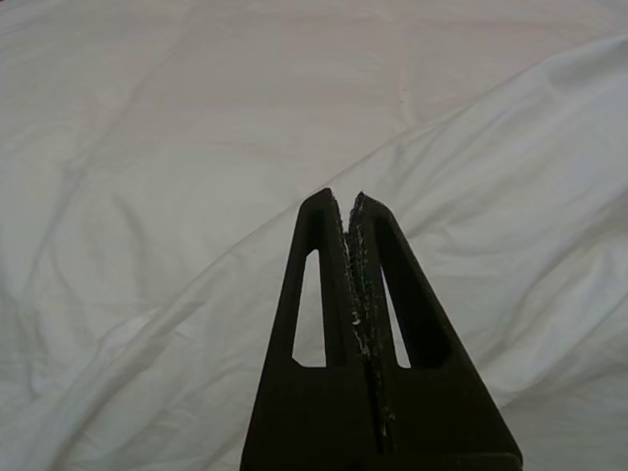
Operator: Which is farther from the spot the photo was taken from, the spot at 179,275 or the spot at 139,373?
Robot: The spot at 179,275.
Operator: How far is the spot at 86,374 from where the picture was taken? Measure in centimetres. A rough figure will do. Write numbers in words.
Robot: Twenty-eight centimetres.
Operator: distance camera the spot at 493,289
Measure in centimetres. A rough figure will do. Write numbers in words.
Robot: Twenty-six centimetres.
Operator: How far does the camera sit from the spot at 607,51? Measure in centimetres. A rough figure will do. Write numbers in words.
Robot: Twenty-eight centimetres.
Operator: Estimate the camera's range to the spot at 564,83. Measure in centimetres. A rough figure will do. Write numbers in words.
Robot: Twenty-eight centimetres.
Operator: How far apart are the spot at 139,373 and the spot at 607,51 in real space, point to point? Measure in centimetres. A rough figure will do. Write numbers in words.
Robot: Thirty-one centimetres.
